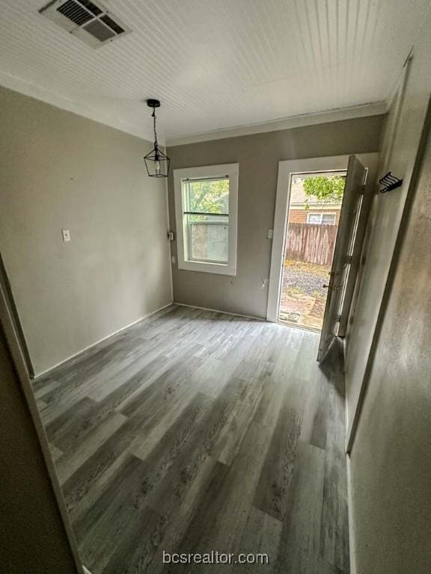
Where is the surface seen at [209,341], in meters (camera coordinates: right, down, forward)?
(-0.07, 0.66, 2.75)

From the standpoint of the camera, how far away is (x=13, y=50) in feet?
4.76

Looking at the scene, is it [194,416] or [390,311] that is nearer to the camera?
[390,311]

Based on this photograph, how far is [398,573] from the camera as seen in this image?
1.96 feet

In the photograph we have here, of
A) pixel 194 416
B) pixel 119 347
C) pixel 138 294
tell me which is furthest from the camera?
pixel 138 294

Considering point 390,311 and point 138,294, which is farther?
point 138,294

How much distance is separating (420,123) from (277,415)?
6.24ft

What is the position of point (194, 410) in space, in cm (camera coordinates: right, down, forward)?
(-17, 96, 177)

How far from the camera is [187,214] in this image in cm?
346

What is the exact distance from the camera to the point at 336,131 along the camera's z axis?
236 cm

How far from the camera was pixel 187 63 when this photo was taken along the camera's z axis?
5.18 ft

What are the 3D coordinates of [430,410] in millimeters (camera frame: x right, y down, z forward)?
(523, 301, 555)

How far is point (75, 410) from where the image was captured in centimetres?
177

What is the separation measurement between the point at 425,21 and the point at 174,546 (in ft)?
9.27

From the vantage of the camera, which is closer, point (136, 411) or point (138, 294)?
point (136, 411)

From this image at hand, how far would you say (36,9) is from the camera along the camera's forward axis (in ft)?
3.70

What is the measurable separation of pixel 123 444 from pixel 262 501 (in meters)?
0.91

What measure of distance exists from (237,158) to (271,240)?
1.12m

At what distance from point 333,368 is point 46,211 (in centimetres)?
310

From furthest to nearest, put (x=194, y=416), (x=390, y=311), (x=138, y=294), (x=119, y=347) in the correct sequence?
(x=138, y=294) → (x=119, y=347) → (x=194, y=416) → (x=390, y=311)

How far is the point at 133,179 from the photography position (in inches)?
112

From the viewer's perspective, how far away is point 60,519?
2.52 feet

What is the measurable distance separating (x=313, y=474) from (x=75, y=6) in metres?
2.78
